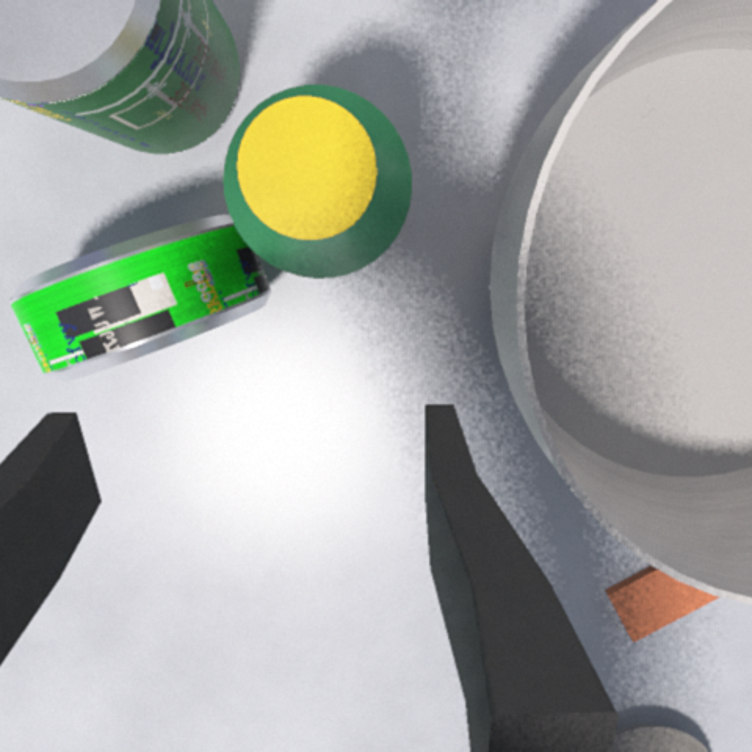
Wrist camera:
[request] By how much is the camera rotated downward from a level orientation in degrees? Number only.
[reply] 79
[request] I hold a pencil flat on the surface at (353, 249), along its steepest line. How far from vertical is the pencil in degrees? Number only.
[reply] 24
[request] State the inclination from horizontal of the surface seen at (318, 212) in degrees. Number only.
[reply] 0
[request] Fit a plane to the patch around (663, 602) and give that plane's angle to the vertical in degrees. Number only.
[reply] 90
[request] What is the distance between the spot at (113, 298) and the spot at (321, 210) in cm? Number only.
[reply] 9
